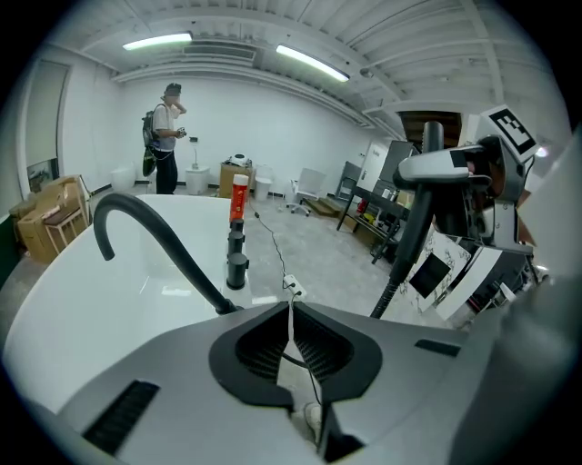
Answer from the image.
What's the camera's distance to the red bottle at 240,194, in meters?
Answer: Close to 0.521 m.
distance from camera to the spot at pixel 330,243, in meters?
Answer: About 1.971 m.
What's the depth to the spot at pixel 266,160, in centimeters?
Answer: The spot at pixel 266,160 sits about 299.9 cm away.
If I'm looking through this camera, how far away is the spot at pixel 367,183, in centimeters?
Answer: The depth is 416.3 cm.
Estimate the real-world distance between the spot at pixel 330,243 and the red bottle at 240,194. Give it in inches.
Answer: roughly 66.0 in
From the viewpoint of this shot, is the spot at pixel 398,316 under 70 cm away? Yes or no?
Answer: No
